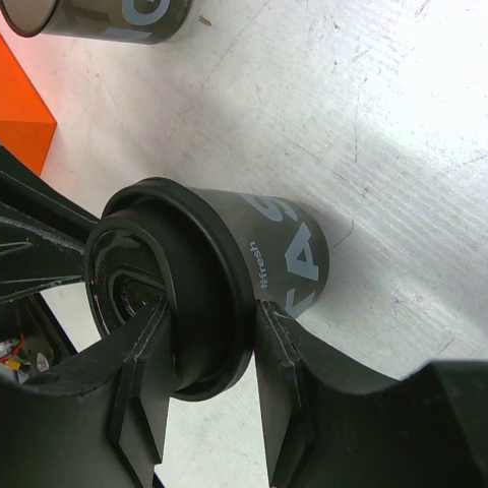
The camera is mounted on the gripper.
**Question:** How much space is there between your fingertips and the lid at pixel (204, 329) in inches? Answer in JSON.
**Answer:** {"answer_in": 0.9}

